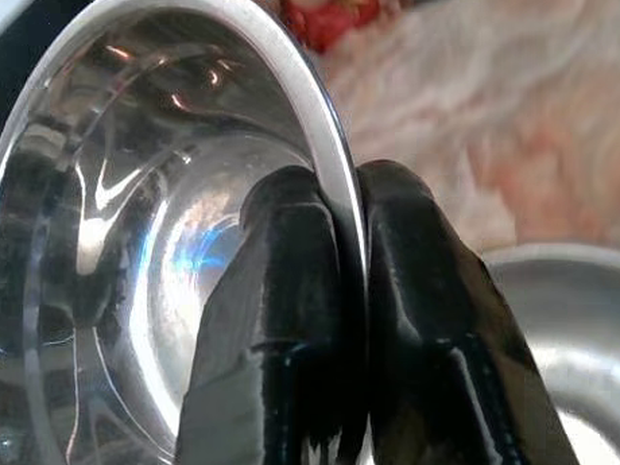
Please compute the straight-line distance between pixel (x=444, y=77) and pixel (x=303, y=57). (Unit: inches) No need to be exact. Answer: Around 17 in, point to point.
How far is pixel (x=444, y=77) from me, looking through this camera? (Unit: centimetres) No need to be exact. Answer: It's about 49 cm away.
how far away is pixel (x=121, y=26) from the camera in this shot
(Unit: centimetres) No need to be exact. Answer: Approximately 12 cm.
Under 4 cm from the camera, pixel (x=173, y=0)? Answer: No.
